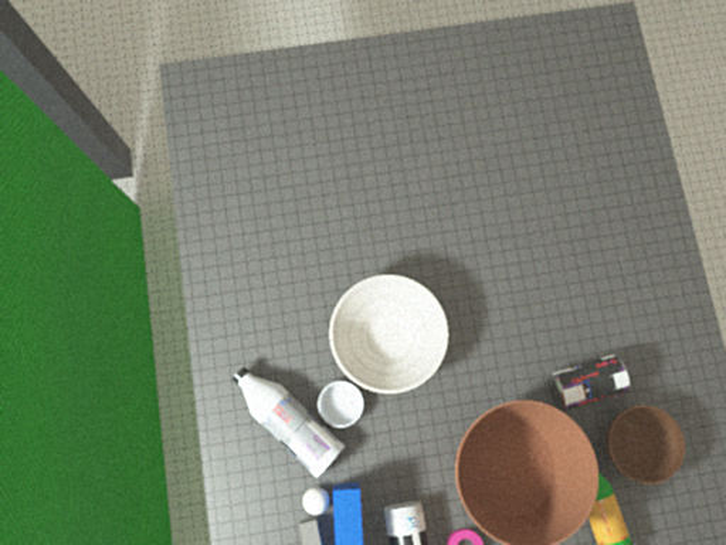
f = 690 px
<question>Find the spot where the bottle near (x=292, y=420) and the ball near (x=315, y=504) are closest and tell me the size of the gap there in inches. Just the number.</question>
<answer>0.7</answer>
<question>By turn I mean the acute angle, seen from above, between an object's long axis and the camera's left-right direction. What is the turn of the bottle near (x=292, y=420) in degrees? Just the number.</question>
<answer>43</answer>
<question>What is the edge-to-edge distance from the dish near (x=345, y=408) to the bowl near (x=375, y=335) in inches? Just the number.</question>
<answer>1.2</answer>
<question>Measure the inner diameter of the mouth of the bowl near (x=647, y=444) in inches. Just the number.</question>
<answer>4.8</answer>
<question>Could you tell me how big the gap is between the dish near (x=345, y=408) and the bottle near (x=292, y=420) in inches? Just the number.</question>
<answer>0.3</answer>
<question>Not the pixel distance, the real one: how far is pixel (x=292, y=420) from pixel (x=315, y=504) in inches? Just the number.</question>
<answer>5.5</answer>
